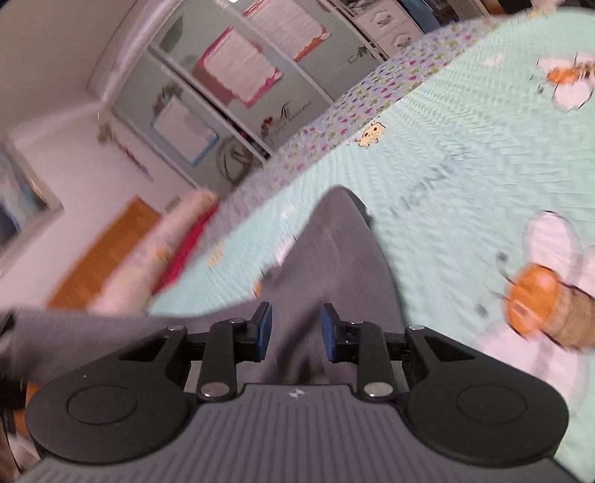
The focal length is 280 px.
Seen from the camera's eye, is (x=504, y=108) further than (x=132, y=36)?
No

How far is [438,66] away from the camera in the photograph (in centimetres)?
56.3

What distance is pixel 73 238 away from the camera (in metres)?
1.417

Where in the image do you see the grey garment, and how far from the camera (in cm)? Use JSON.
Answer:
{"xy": [335, 253], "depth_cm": 26.5}

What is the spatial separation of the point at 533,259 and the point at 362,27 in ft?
7.306

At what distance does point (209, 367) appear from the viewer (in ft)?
0.216

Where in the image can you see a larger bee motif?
(539, 305)

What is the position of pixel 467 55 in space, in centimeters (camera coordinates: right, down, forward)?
(39.2, -44.1, 44.7)

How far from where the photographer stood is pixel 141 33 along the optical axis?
5.375 feet

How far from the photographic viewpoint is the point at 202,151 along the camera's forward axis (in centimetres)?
239.6

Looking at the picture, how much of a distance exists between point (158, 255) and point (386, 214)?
4.029 ft

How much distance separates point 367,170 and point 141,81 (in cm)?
260.7

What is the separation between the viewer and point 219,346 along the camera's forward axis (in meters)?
0.077

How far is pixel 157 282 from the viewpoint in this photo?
47.27 inches

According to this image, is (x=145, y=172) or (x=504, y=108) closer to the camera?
(x=504, y=108)

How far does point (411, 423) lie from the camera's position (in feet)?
0.152

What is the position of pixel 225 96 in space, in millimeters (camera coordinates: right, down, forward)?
(-635, -1256, 2063)

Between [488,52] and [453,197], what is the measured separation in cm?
45.0

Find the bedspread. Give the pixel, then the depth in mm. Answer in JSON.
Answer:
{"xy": [465, 141], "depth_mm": 297}

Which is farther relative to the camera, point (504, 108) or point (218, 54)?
point (218, 54)
